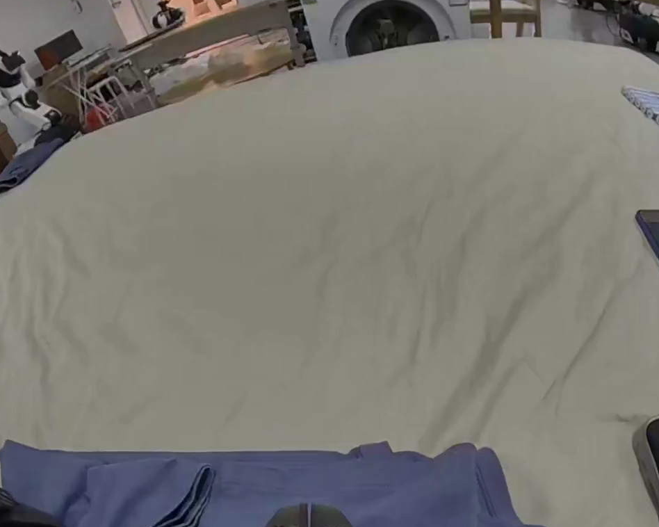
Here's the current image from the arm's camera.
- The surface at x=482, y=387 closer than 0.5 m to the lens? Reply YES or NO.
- YES
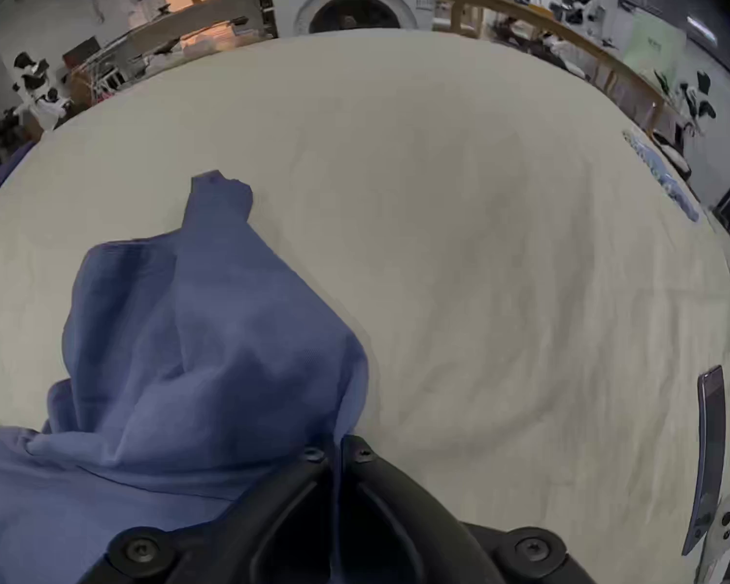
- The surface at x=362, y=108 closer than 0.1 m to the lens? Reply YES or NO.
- NO
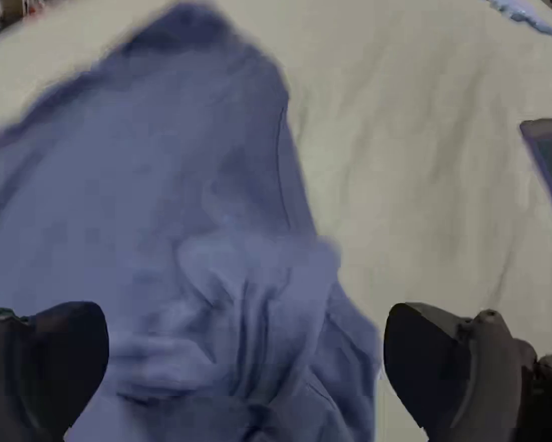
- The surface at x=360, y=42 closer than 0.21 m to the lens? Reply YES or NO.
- NO
